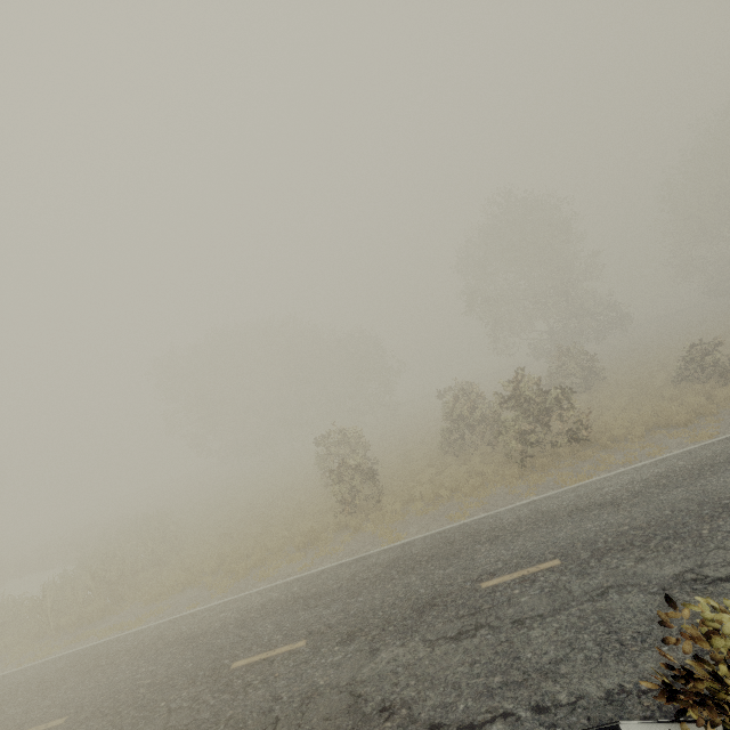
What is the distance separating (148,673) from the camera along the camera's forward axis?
9.02m

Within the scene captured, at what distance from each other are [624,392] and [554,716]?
1840cm

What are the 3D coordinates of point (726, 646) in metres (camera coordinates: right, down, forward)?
(2.69, 2.10, 2.72)

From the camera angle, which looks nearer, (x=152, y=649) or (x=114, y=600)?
(x=152, y=649)

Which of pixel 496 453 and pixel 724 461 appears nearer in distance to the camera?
pixel 724 461

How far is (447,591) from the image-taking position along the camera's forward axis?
26.8 feet

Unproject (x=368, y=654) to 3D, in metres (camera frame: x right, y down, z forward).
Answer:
(0.08, 5.64, 7.11)

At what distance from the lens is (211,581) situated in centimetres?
1372

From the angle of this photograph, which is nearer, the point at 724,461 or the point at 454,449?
the point at 724,461

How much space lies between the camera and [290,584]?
11297mm

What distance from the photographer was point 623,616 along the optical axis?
602 centimetres

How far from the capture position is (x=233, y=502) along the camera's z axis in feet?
87.3

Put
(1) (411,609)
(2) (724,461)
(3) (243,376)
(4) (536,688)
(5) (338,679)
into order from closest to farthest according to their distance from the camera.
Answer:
(4) (536,688) → (5) (338,679) → (1) (411,609) → (2) (724,461) → (3) (243,376)

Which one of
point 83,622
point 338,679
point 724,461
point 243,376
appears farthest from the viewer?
point 243,376

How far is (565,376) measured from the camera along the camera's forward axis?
949 inches

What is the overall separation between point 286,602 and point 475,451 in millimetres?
11332
